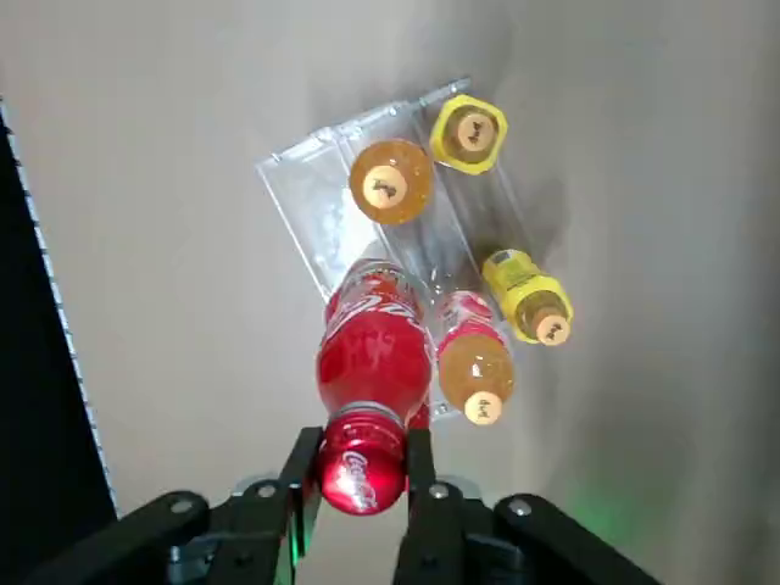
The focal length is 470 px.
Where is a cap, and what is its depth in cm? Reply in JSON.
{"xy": [361, 451], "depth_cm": 13.8}
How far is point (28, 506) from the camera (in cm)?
68.1
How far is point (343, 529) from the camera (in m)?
0.770
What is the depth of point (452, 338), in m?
0.431
